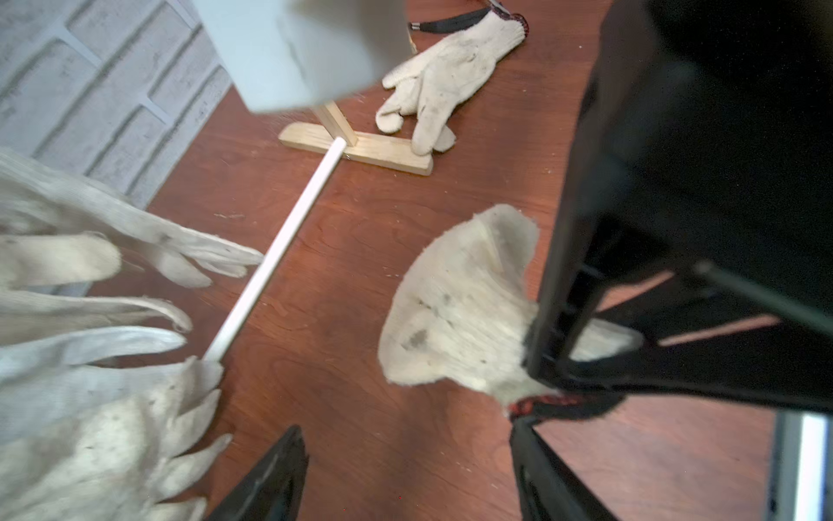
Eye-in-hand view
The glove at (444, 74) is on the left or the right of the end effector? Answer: right
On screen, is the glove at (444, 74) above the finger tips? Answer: yes
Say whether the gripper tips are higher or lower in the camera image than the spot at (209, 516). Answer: higher
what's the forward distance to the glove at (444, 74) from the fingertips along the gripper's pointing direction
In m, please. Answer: 0.317 m
